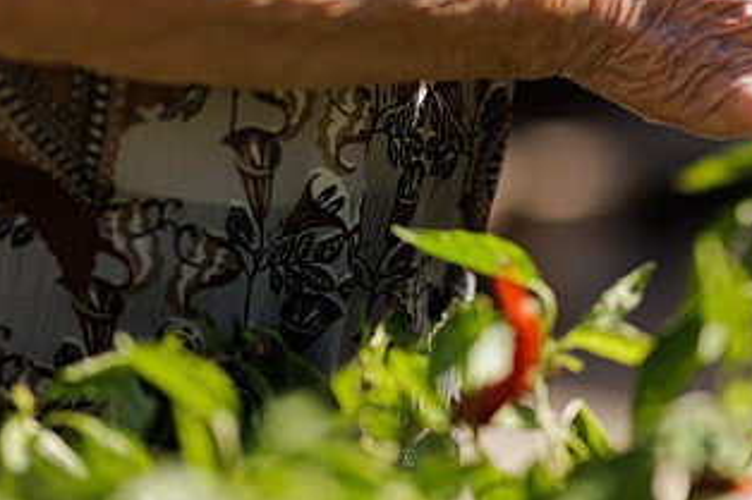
What's the distance between the red chili pepper @ (518, 357) and the green leaf @ (475, 252)?
a: 0.077 m
b: 0.041 m

a: 0.077 m

From the camera, how far is the red chili pepper @ (518, 357)?
a: 1.675 m
b: 0.633 m
c: 1.030 m

c: 1.030 m

Report the depth value at the green leaf @ (475, 252).
a: 0.243 m
b: 0.122 m
c: 0.485 m
d: 0.969 m

d: 0.969 m

